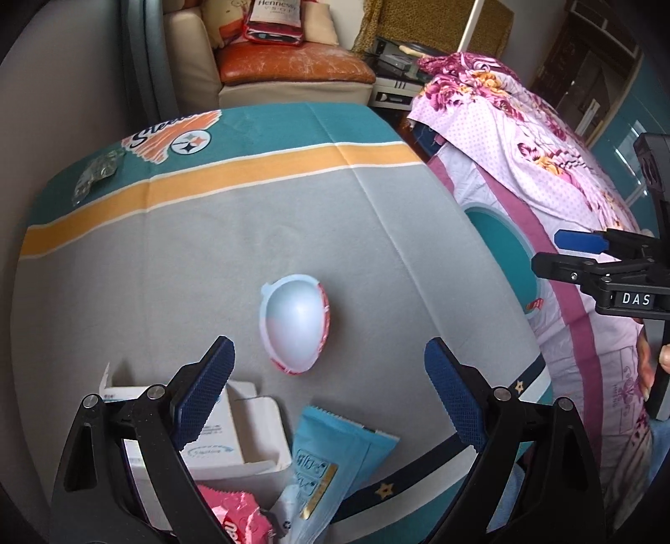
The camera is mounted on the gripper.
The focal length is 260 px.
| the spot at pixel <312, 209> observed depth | 0.258 meters |
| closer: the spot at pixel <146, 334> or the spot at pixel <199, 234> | the spot at pixel <146, 334> |
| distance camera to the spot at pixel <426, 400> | 0.185 meters |
